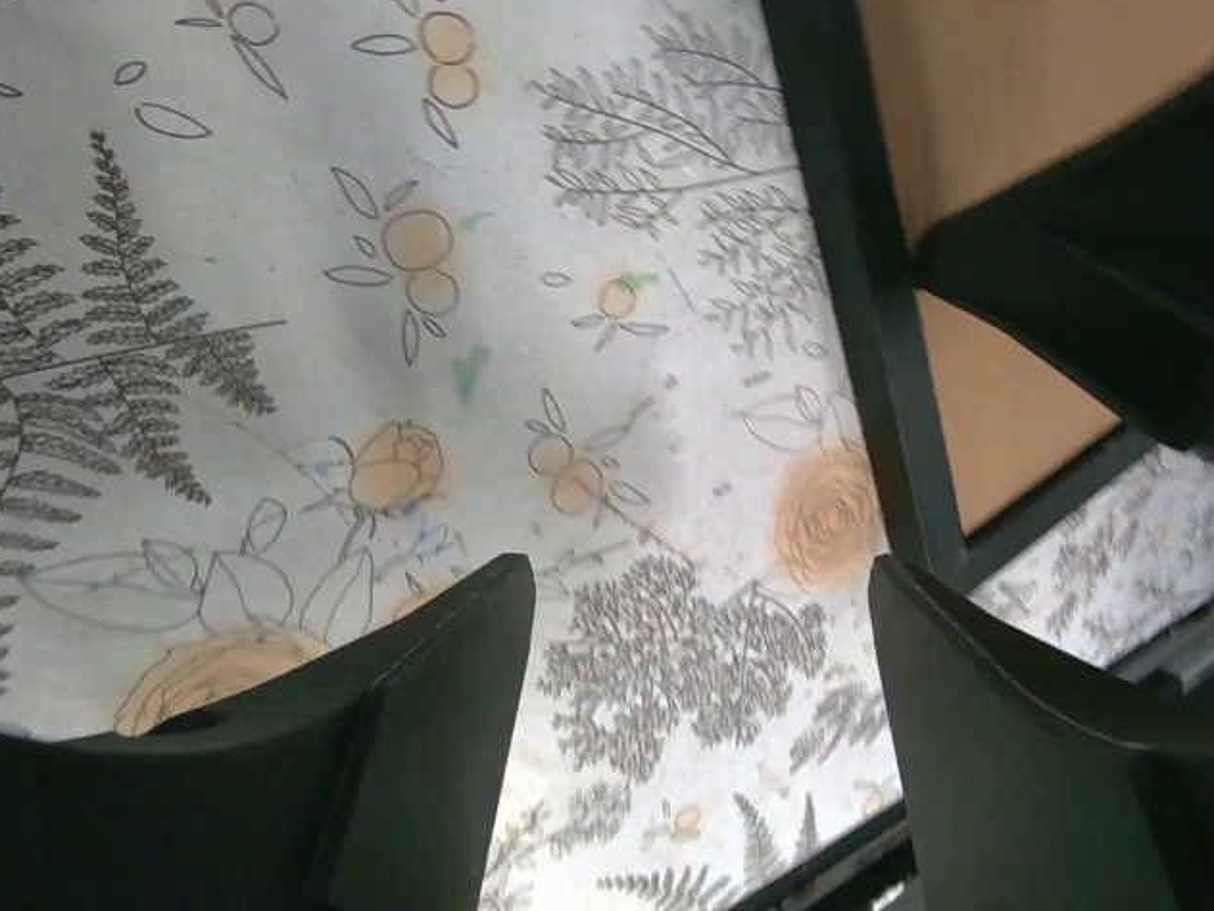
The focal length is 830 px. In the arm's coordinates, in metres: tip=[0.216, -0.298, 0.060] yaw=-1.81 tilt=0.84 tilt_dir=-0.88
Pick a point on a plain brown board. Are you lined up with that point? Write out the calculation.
Plain brown board: at (1015, 70)
Spot straight below the gripper: (593, 501)
Gap right in the picture ≈ 0.117 m
Gap up in the picture ≈ 0.103 m
Picture right, in the arm's axes = (cos(yaw), sin(yaw)) = (cos(-1.81), sin(-1.81)) = (-0.237, -0.972)
Picture up, in the arm's axes = (-sin(yaw), cos(yaw)) = (0.972, -0.237)
Move = gap right × picture right + gap up × picture up = 0.117 × (-0.237, -0.972) + 0.103 × (0.972, -0.237) = (0.072, -0.138) m
Goal = tip + move = (0.216, -0.298) + (0.072, -0.138) = (0.288, -0.436) m
Distance to move = √(0.072² + (-0.138)²) = 0.156 m
Lined up (within 0.02 m)? 0.156 ≥ 0.02, so no
